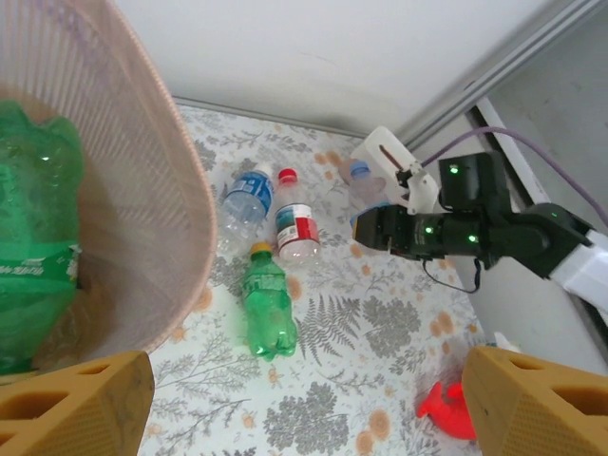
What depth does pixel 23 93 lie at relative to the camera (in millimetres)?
251

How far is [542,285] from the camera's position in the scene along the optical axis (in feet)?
2.702

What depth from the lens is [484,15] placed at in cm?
71.9

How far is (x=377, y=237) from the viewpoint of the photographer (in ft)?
1.709

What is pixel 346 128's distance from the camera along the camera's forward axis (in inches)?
36.66

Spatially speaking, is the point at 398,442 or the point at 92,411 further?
the point at 398,442

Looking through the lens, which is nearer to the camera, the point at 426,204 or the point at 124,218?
the point at 124,218

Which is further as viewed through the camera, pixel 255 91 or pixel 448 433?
pixel 255 91

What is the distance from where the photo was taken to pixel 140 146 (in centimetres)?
22.1

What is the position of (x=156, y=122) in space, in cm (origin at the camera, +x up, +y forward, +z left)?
(5.9, 20.6, 8.0)

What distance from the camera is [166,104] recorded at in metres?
0.198

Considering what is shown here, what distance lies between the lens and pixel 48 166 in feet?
0.673

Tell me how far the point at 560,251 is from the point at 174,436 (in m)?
0.442

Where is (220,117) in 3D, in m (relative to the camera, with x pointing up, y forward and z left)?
(0.192, 0.647, 0.137)

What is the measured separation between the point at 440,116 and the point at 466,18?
0.243 metres

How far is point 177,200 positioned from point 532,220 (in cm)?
36.1

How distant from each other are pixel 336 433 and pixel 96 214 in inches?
16.39
